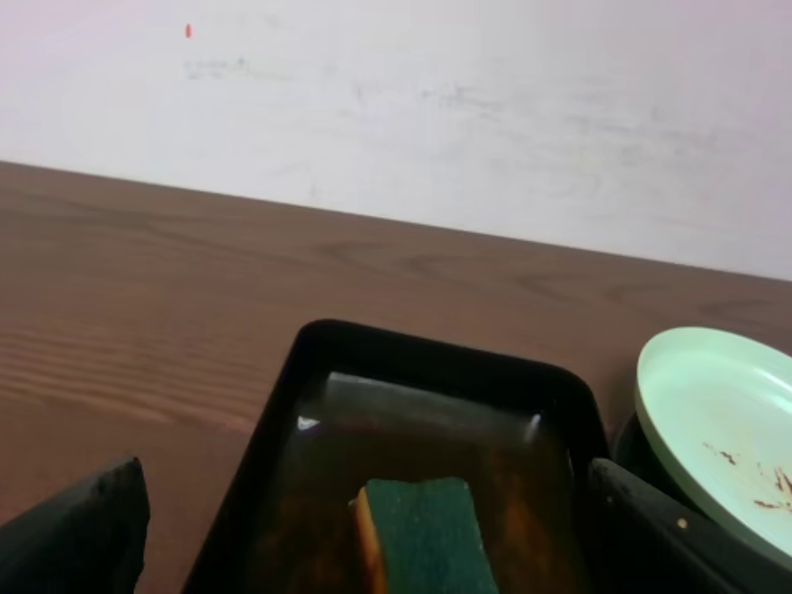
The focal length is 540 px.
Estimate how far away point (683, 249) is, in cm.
61.2
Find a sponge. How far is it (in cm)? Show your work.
Position in the image: (418, 525)
Opposite edges: (361, 538), (481, 535)
Size in the image = √((481 - 361)² + (538 - 535)²) = 120 px
Real size ≈ 5.4 cm
Distance from the camera = focal length × real size / size in the image = 540 × 5.4 / 120 = 24.3 cm
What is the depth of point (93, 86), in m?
0.553
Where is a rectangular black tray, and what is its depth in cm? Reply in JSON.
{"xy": [400, 406], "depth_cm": 35.4}
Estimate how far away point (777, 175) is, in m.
0.560
